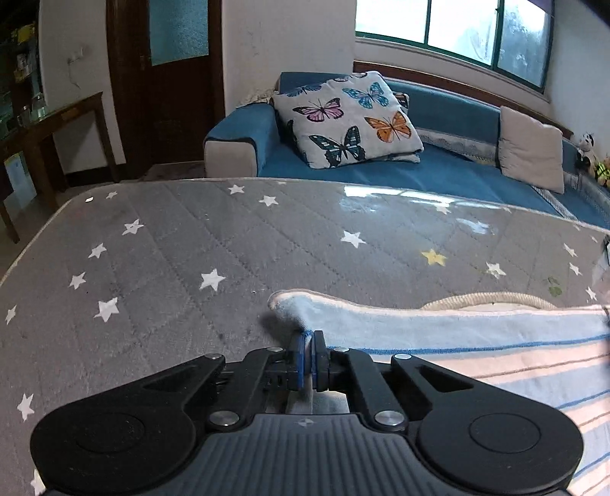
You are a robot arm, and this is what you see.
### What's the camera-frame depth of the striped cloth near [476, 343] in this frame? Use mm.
189 mm

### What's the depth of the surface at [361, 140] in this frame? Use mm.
1159 mm

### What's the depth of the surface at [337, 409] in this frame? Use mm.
146 mm

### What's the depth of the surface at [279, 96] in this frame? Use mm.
1221 mm

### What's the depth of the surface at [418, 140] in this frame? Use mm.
1233 mm

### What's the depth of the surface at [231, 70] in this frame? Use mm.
1382 mm

